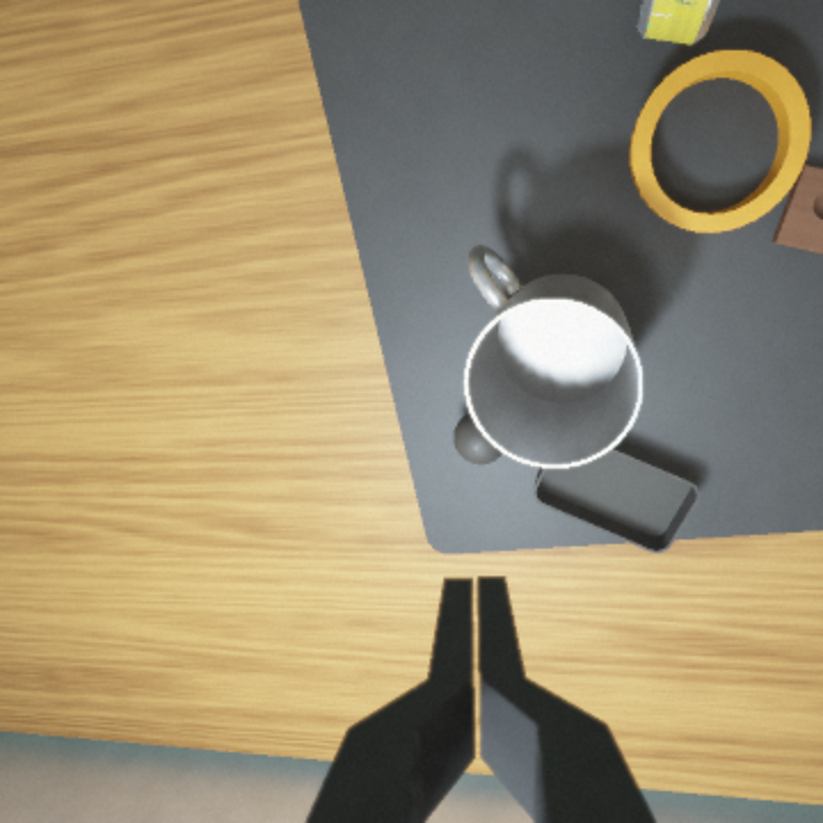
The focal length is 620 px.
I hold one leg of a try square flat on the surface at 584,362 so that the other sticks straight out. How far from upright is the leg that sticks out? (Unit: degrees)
0
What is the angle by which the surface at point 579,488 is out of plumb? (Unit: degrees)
90
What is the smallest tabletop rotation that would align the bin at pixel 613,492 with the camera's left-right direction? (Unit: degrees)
19
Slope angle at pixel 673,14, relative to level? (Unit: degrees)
60
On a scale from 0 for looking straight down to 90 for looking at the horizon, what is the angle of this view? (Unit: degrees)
26
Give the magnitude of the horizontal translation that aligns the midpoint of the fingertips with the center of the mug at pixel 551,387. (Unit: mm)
14
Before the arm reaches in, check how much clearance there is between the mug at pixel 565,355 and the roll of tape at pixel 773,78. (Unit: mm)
55
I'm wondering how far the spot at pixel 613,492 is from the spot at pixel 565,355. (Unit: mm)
113
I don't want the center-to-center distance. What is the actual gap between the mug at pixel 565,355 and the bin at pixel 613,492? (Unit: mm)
14
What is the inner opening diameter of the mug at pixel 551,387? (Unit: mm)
92
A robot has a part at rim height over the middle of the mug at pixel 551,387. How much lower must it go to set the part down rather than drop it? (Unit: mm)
105
